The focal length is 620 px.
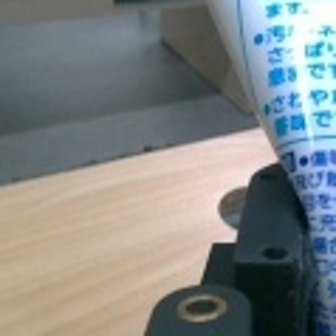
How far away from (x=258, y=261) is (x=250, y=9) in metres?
0.039

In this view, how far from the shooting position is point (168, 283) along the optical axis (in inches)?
12.43

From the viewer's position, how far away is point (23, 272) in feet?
1.069

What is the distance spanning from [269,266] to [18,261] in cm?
27.5

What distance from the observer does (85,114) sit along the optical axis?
1555 mm

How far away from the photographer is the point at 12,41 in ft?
6.234

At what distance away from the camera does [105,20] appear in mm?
2064

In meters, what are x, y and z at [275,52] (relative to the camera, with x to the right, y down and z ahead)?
(0.016, -0.017, 0.090)

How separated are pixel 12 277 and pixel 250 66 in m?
0.255

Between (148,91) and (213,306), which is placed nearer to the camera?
(213,306)

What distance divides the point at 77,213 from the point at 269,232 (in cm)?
29.0

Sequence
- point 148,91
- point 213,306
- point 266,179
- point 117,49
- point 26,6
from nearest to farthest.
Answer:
point 213,306, point 266,179, point 26,6, point 148,91, point 117,49

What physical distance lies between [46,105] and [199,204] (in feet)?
4.139

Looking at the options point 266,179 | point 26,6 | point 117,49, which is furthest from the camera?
point 117,49

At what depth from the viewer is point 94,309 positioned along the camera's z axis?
0.304 meters

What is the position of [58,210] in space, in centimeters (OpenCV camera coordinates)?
(-5.9, 2.4, 36.8)

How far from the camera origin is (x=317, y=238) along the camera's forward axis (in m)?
0.085

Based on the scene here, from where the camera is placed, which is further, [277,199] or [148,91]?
[148,91]

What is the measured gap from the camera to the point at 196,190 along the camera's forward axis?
1.259 ft

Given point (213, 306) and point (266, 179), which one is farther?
point (266, 179)

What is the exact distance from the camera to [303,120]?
87mm

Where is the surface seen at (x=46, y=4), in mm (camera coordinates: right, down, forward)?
(-225, -317, 1271)

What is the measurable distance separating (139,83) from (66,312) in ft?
4.719
